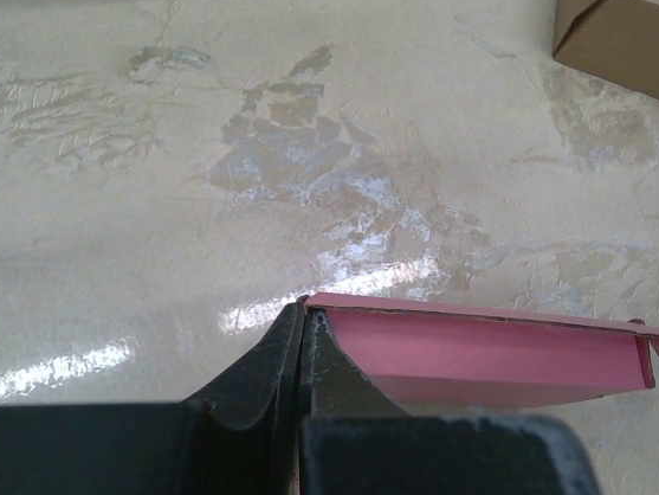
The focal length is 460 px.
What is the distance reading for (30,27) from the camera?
25.5 cm

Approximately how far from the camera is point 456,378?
0.153 m

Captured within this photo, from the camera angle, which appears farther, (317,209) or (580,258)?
(580,258)

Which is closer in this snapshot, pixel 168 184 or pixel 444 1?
pixel 168 184

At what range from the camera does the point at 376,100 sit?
0.282 metres

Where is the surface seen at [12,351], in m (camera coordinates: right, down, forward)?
(-0.143, 0.047, 0.207)

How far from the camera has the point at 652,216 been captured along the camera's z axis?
0.964 ft

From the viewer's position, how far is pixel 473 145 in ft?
0.936

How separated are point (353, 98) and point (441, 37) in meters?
0.084

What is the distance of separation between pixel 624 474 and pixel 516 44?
0.273 meters

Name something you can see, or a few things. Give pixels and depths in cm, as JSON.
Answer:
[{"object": "paper box", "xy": [478, 353], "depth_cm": 15.5}]

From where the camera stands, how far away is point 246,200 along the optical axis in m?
0.248

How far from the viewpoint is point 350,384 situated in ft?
0.284

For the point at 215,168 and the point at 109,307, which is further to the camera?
the point at 215,168

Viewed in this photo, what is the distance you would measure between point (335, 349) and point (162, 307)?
14.4 centimetres

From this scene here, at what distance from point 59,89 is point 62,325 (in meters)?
0.128

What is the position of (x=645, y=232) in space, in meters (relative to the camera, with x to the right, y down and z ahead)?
(0.201, -0.009, 0.289)

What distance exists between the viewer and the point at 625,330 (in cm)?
15.9
